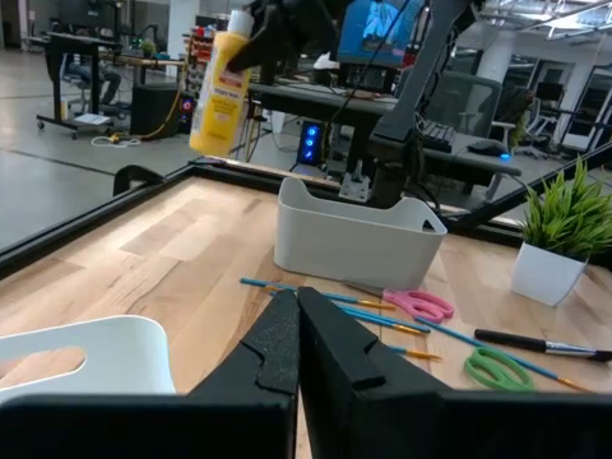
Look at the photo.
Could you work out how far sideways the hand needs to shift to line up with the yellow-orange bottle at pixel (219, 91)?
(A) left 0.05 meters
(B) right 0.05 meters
A
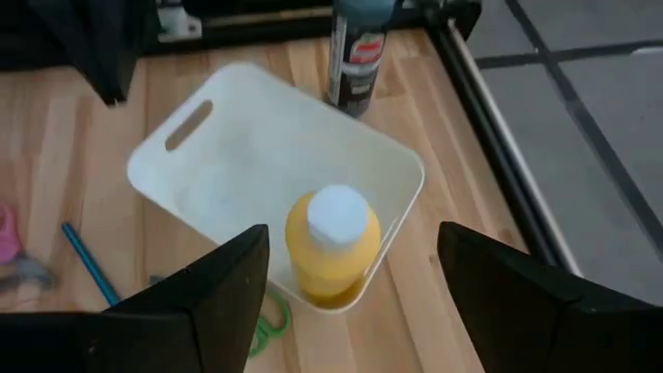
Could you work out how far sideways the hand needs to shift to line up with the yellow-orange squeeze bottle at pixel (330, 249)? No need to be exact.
Left 0.01 meters.
